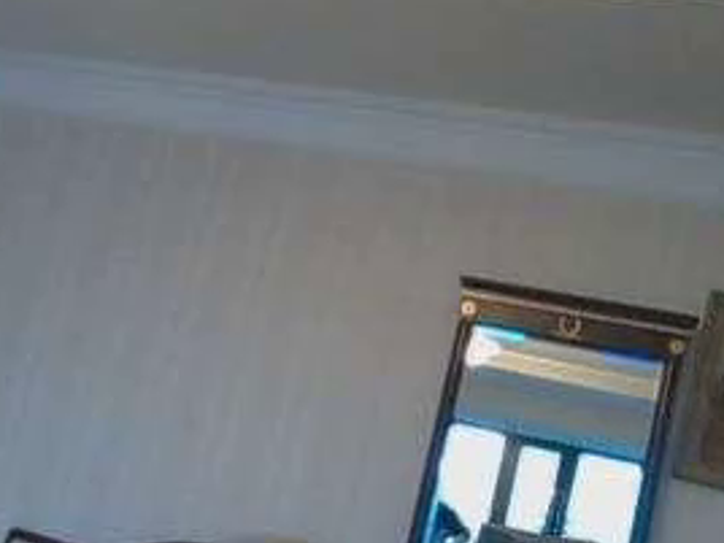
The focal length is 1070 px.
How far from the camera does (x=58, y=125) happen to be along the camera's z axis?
416.4 centimetres

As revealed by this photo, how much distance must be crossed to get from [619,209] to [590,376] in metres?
0.573

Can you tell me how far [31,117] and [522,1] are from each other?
2.116 metres

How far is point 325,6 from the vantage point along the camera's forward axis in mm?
3301

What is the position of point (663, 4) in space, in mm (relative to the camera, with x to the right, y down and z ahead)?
(759, -687, 2920)

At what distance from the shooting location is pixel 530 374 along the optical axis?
11.728 feet

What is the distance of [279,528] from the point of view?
11.808 ft

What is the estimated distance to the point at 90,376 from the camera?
3870 mm

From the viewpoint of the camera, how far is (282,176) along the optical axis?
12.924ft

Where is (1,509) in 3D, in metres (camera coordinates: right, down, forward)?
(-1.331, 0.883, 3.771)

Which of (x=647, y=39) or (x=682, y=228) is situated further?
(x=682, y=228)

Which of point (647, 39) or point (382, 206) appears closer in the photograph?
point (647, 39)

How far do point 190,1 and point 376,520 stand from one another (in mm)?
1810

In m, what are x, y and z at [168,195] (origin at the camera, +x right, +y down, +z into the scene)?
(-0.736, -0.288, 4.002)

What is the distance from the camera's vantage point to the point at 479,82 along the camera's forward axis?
3.620 metres

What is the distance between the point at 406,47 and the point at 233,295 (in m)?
1.071

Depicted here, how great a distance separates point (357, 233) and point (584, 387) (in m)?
0.925

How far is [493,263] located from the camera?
372.2 cm

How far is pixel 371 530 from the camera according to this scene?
355.5 cm

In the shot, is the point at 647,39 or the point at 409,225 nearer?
the point at 647,39

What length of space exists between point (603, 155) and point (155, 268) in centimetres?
162.0
